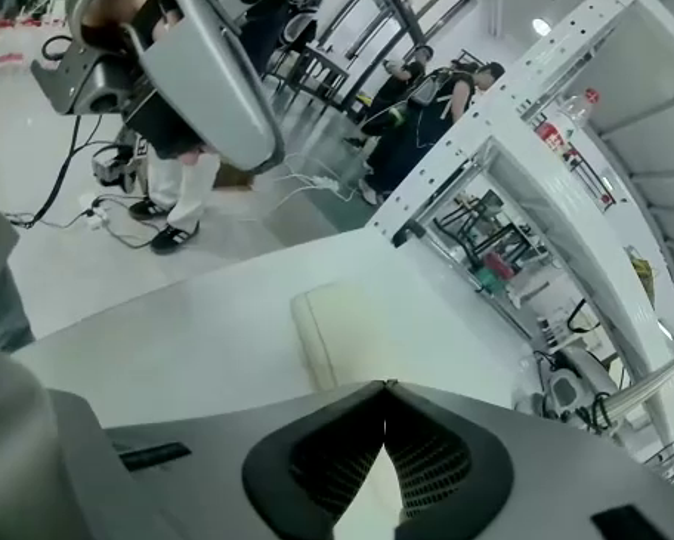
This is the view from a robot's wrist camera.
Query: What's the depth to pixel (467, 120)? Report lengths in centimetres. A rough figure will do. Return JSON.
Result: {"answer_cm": 25}
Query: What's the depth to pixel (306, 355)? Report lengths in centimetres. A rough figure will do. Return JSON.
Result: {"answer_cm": 15}
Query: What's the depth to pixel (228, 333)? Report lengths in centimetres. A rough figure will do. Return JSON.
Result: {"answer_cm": 13}
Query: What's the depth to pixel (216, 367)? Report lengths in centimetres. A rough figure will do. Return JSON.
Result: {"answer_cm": 12}
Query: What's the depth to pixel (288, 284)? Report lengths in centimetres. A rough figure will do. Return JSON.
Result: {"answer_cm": 18}
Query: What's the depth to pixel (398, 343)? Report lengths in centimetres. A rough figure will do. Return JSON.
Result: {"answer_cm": 20}
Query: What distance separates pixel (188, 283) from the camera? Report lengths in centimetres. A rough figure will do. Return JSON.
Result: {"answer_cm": 14}
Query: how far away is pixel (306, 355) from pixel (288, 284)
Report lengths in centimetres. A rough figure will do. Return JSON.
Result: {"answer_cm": 6}
